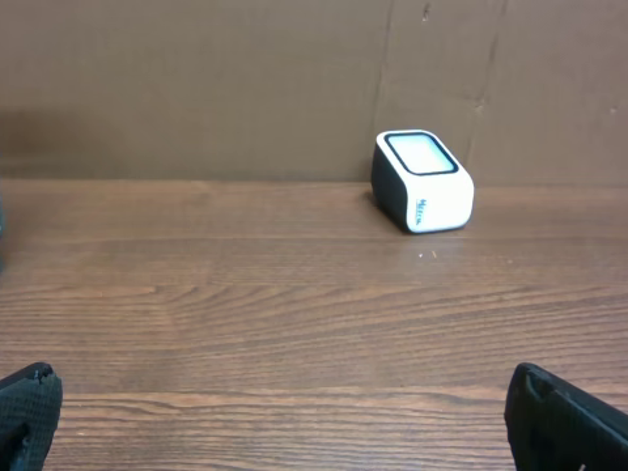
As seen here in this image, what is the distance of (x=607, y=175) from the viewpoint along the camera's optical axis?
27.06 inches

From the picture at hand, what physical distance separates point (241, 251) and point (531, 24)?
1.534ft

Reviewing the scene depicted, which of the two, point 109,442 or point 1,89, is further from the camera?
point 1,89

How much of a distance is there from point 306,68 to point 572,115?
383 millimetres

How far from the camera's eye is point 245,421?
274 mm

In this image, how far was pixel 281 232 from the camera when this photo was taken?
0.495 metres

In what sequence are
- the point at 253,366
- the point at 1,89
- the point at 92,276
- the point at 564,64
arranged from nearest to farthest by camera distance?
the point at 253,366, the point at 92,276, the point at 1,89, the point at 564,64

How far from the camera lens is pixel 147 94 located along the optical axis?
557mm

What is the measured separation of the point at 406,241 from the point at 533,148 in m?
0.297

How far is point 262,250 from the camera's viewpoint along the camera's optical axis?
45.7 cm

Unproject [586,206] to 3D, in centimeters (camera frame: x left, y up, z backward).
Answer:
(-37.4, 4.1, -61.8)

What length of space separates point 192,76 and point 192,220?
0.200 metres

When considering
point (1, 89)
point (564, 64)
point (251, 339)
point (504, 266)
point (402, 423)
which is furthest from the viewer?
point (564, 64)

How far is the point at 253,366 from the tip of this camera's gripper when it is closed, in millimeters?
233

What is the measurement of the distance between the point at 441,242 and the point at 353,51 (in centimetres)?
26.9

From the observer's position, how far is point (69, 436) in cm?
25.1

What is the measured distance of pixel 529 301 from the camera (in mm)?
416

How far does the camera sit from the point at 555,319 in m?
0.395

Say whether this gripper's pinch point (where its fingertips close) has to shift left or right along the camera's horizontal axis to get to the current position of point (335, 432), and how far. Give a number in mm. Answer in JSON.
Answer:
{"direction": "right", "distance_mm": 23}

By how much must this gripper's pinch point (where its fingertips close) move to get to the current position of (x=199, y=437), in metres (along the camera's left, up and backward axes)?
(0.063, -0.094, -0.167)

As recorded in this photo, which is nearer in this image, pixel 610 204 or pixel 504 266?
pixel 504 266

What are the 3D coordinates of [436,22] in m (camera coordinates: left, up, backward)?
(-0.152, 0.268, -0.549)

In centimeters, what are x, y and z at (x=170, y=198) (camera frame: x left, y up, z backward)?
(19.1, 4.9, -55.0)

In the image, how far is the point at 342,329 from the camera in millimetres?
361

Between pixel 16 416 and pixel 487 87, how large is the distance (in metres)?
0.643

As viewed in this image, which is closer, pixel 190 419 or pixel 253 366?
pixel 190 419

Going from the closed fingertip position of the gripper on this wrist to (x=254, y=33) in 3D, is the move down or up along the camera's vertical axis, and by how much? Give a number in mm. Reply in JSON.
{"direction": "up", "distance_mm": 290}
